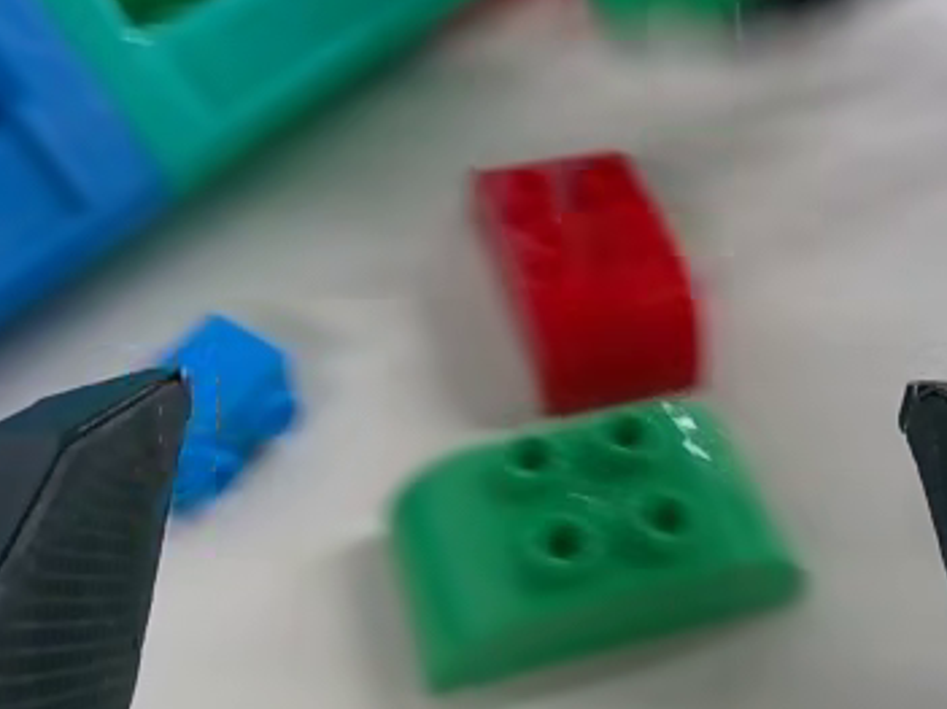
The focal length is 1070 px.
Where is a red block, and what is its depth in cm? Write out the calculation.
Pixel: (573, 227)
Endpoints: (510, 306), (675, 247)
Apparent size = sqrt((675 - 510)**2 + (306 - 247)**2) = 175 px
Physical size ~ 3.3 cm
Depth = focal length * physical size / apparent size = 1070 * 3.3 / 175 = 20.2 cm
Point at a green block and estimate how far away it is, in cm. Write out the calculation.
Pixel: (616, 529)
Endpoints: (403, 583), (756, 491)
Apparent size = sqrt((756 - 403)**2 + (583 - 491)**2) = 365 px
Physical size ~ 5.5 cm
Depth = focal length * physical size / apparent size = 1070 * 5.5 / 365 = 16.1 cm
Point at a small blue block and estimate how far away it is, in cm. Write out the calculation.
Pixel: (238, 370)
Endpoints: (229, 321), (235, 477)
Apparent size = sqrt((235 - 229)**2 + (477 - 321)**2) = 156 px
Physical size ~ 2.9 cm
Depth = focal length * physical size / apparent size = 1070 * 2.9 / 156 = 19.9 cm
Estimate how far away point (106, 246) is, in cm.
20.0
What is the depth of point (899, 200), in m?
0.231
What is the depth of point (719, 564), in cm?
15.3
